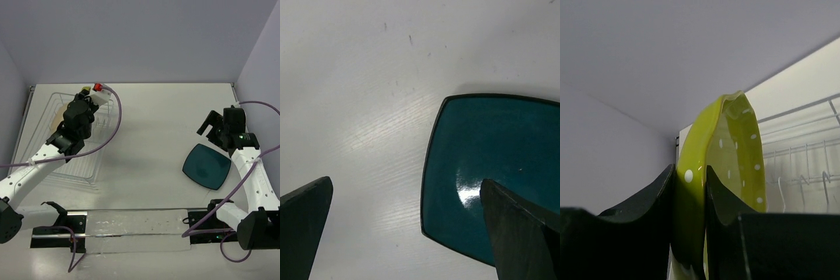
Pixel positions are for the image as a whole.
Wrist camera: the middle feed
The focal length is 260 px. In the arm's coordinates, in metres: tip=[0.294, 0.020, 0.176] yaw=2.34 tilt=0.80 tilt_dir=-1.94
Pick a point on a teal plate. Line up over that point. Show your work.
Teal plate: at (508, 159)
Going straight down, the gripper lands at: (464, 148)
Offset right in the picture ≈ 0.045 m
Offset up in the picture ≈ -0.011 m
Picture right, in the arm's axes = (cos(yaw), sin(yaw)) = (cos(2.34), sin(2.34)) = (-0.696, 0.718)
Picture up, in the arm's axes = (-sin(yaw), cos(yaw)) = (-0.718, -0.696)
Move = offset right · picture right + offset up · picture up = 0.045 · (-0.696, 0.718) + (-0.011) · (-0.718, -0.696) = (-0.023, 0.040) m
Goal = tip + move = (0.294, 0.020) + (-0.023, 0.040) = (0.271, 0.060) m
Length of the move = √((-0.023)² + 0.040²) = 0.046 m
Lined up to begin with (within 0.02 m)? 0.046 ≥ 0.02, so no
